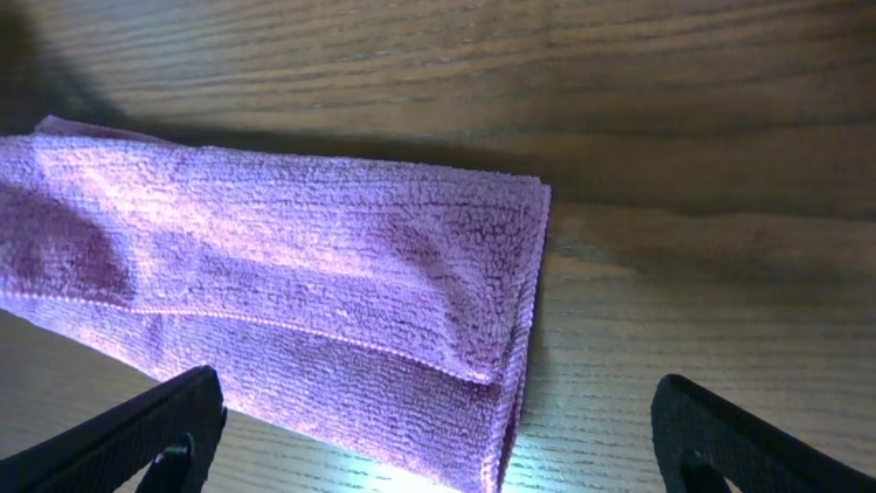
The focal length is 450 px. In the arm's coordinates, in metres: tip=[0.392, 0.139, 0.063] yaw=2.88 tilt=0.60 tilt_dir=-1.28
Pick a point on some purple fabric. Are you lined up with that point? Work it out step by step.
Purple fabric: at (323, 274)
Going straight down, the gripper lands at: (483, 368)
Error right in the picture ≈ -0.066 m
Error up in the picture ≈ 0.029 m
Picture right, in the arm's axes = (cos(yaw), sin(yaw)) = (cos(2.88), sin(2.88)) = (-0.966, 0.259)
Picture up, in the arm's axes = (-sin(yaw), cos(yaw)) = (-0.259, -0.966)
Move = error right · picture right + error up · picture up = -0.066 · (-0.966, 0.259) + 0.029 · (-0.259, -0.966) = (0.056, -0.045) m
New position = tip + move = (0.392, 0.139) + (0.056, -0.045) = (0.448, 0.094) m
Distance to move = √(0.056² + (-0.045)²) = 0.072 m
Lined up (within 0.02 m)? 0.072 ≥ 0.02, so no
